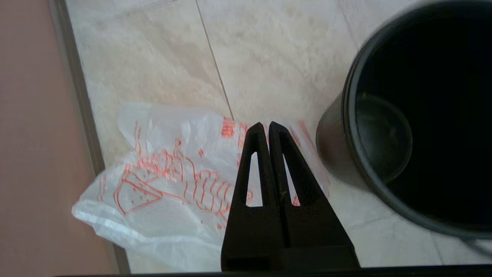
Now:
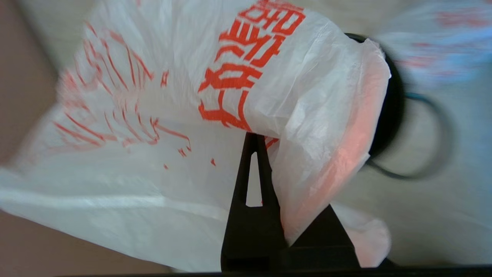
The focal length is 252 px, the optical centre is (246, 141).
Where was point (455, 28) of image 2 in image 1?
out of view
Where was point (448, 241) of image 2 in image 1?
out of view
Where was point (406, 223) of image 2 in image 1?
out of view
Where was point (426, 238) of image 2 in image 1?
out of view
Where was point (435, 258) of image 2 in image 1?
out of view
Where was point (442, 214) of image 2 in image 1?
out of view
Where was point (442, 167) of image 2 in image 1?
out of view
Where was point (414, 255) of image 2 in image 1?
out of view
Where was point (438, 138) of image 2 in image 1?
out of view
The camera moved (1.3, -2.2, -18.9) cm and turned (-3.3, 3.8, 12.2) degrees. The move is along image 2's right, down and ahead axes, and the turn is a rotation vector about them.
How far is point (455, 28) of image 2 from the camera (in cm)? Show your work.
Same point in image 1: out of view, so can't triangulate
Depth ~ 58.5 cm
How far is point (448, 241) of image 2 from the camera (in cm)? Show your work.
Same point in image 1: out of view, so can't triangulate
Depth ~ 73.3 cm
